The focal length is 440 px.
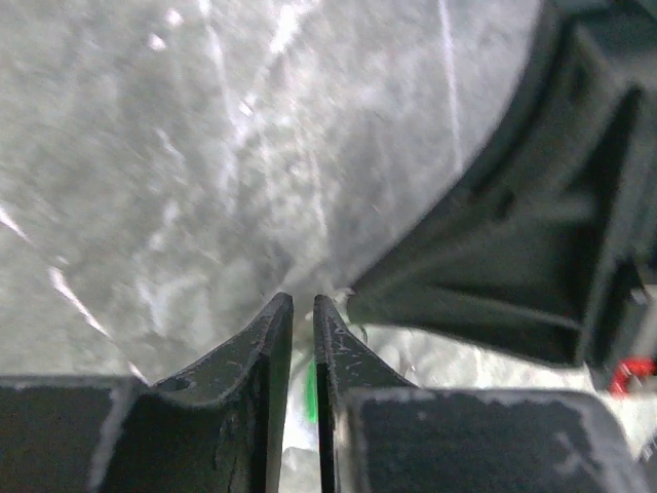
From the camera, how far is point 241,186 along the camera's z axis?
0.162 meters

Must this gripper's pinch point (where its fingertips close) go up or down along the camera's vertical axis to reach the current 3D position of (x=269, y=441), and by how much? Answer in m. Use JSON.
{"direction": "down", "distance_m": 0.020}

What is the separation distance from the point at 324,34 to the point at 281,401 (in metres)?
0.136

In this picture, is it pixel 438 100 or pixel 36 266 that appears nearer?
pixel 36 266

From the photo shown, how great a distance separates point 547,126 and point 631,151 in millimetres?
20

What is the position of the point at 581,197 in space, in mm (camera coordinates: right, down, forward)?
(58, -11, 102)

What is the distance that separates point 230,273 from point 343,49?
9.8 centimetres

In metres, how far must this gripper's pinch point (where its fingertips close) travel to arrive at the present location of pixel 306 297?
0.030

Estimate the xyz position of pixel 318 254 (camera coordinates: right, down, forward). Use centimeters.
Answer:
(-0.4, 0.3, 18.0)

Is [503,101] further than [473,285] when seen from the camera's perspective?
Yes

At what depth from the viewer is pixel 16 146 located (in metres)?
0.130

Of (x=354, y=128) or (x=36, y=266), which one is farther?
(x=354, y=128)

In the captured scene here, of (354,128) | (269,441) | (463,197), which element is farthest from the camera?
(354,128)

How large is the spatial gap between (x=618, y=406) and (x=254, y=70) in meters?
0.307

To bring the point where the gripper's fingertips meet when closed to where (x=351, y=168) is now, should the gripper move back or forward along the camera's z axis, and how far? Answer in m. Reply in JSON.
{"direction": "forward", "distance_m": 0.034}

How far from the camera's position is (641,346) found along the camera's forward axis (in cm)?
11.3

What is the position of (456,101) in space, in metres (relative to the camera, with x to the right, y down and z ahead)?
(0.059, -0.067, 0.204)

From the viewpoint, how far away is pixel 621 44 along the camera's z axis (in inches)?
3.23

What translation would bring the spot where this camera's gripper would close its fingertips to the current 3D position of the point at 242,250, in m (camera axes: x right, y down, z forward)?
(-0.023, -0.017, 0.016)

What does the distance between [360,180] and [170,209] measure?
3.03 inches

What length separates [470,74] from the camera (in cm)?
20.7

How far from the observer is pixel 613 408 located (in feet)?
0.954

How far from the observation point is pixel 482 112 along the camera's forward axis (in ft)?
0.698

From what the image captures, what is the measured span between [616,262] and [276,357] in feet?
0.273

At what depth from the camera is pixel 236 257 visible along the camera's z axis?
16.4cm

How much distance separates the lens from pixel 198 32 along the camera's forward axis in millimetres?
150

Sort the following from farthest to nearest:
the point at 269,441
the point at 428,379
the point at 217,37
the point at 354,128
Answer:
the point at 428,379 → the point at 354,128 → the point at 217,37 → the point at 269,441
